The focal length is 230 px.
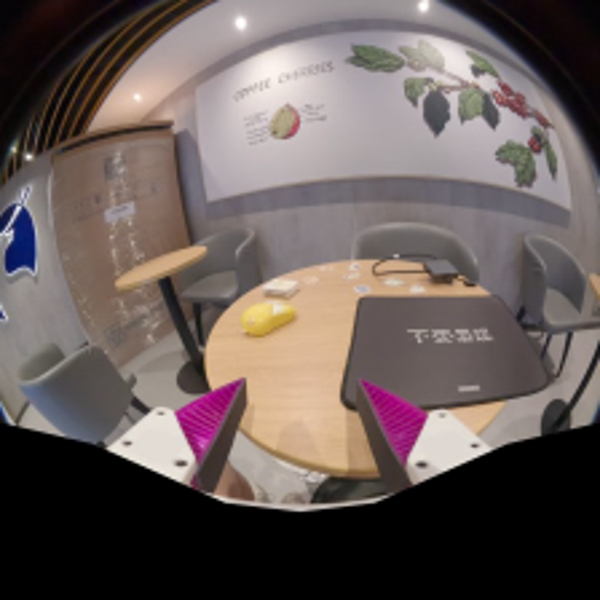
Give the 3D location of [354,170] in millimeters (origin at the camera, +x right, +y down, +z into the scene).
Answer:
(330, -783, 1244)

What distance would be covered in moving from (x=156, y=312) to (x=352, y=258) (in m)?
1.799

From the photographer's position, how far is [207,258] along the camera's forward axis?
1854 millimetres

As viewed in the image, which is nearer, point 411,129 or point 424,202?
point 411,129

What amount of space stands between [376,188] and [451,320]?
3.988 feet

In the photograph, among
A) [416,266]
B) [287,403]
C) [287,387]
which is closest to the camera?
[287,403]

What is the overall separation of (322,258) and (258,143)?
0.971 m

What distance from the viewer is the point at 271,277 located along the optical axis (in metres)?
1.926

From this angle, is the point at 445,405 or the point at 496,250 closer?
the point at 445,405

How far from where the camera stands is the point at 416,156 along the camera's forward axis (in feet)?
3.418

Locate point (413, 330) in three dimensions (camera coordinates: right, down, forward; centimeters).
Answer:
(16.7, 4.7, 31.6)

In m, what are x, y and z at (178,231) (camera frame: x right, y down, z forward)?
(-1.128, -0.622, 1.891)

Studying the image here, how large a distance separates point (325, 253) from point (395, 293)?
1240mm

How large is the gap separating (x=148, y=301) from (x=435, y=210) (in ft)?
7.594

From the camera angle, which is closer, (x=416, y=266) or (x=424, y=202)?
(x=416, y=266)

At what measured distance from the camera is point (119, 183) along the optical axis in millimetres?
1246

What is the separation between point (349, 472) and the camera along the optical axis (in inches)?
6.37

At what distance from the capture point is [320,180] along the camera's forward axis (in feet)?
4.478

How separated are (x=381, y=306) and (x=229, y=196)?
1.693 m

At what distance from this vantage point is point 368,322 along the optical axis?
0.355 m

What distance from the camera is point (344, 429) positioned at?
0.662 feet

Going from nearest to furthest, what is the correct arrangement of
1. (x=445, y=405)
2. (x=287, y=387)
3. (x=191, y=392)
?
(x=445, y=405), (x=287, y=387), (x=191, y=392)

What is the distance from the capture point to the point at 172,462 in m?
0.059
